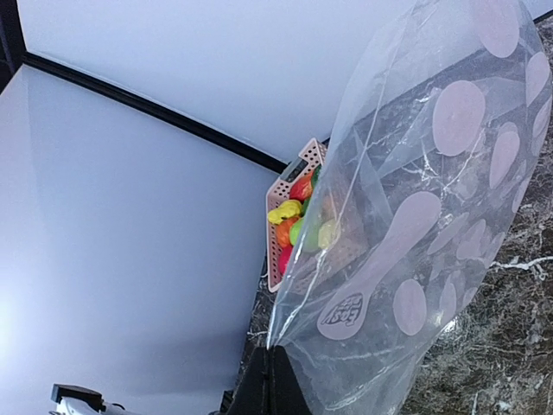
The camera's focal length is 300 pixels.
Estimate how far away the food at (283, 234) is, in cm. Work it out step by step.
Physical span ≈ 6.1 cm
Edges: (280, 246), (288, 218)
Span in the image = √((288 − 280)² + (246 − 218)²) = 29 px
Distance = focal length × physical span ÷ span in the image = 300 × 6.1 ÷ 29 = 63.1 cm
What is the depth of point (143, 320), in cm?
67.3
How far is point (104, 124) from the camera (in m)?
0.740
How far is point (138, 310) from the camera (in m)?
0.674
